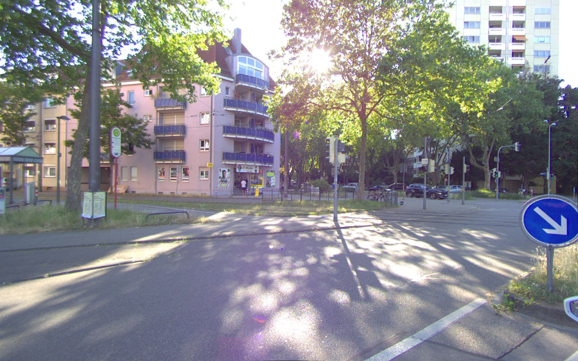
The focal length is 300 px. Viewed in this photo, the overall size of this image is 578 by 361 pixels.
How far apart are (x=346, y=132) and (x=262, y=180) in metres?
15.4

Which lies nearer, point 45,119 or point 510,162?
point 45,119

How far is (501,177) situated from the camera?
5924 centimetres

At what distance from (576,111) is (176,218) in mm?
58264

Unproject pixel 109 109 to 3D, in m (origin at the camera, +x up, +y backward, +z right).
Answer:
(6.95, -29.23, -17.96)

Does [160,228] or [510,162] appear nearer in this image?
[160,228]

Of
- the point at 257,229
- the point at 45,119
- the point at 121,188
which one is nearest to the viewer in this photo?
the point at 257,229

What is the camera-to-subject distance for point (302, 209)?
15931mm

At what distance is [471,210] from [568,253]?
44.4 feet

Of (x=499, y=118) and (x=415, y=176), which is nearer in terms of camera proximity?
(x=499, y=118)

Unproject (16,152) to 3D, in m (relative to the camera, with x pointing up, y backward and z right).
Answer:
(1.64, -16.44, -15.24)

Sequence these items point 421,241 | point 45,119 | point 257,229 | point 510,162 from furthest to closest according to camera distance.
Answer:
point 510,162 > point 45,119 > point 257,229 > point 421,241

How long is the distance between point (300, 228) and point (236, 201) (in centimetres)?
1229

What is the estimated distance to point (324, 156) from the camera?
1267 centimetres

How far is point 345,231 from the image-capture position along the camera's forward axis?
31.3ft

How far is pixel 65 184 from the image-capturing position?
12.1m

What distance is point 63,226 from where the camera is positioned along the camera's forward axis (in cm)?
964

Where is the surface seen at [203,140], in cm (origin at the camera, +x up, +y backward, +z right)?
(420, -3103, -913)

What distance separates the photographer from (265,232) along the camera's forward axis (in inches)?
364

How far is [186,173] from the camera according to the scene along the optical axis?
3160 cm

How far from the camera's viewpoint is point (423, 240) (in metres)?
8.08

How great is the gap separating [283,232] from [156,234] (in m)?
3.69

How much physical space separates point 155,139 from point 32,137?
18586 mm
